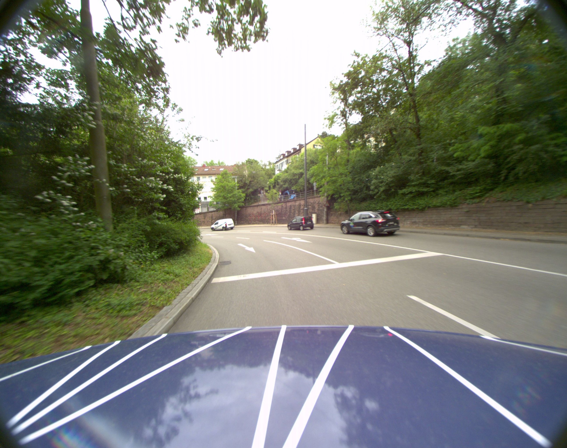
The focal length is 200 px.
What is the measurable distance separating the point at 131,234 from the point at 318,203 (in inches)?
968

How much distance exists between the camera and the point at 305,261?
320 inches

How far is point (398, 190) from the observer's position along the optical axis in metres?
18.8

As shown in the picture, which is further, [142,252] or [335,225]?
[335,225]

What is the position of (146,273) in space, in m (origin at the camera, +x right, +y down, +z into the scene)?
(-3.36, 1.15, 4.83)

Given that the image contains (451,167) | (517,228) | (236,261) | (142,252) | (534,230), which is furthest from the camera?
(451,167)

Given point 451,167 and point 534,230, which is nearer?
point 534,230

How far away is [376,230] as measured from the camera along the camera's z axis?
12.3 m

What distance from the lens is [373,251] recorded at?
8828mm

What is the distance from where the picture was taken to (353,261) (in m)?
7.38

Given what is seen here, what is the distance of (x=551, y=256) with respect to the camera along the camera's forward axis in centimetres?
620

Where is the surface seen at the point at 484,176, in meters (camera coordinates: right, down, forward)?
(12.60, -3.12, 12.56)

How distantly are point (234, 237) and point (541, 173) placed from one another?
22.7 meters

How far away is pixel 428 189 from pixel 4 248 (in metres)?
20.4

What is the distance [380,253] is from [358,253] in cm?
89

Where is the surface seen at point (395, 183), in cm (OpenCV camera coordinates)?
(1001, -389, 1803)

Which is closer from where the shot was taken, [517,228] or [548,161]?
[548,161]

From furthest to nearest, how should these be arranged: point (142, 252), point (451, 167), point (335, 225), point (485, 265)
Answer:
point (335, 225) > point (451, 167) > point (485, 265) > point (142, 252)

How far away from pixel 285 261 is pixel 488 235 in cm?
1091

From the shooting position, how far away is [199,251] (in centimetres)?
1053

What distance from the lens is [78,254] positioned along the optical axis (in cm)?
351

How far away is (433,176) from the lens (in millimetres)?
15926

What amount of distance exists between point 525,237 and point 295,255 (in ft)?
34.8
